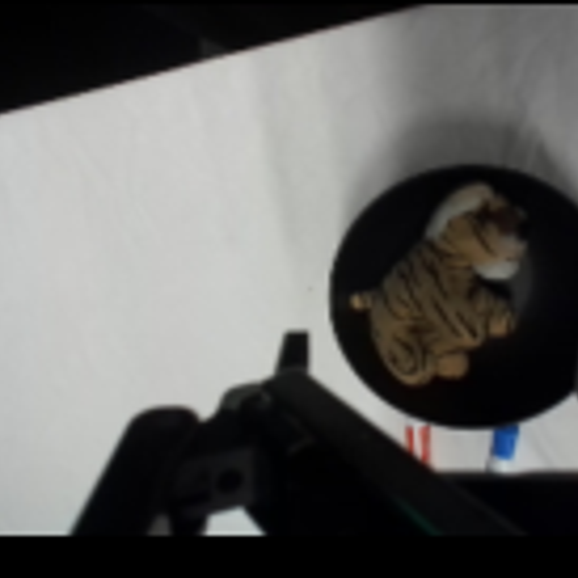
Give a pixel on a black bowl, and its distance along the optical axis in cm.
<575, 267>, 30.7 cm

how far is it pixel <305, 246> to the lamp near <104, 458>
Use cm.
not in the image

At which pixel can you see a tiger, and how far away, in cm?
<440, 305>, 31.0 cm

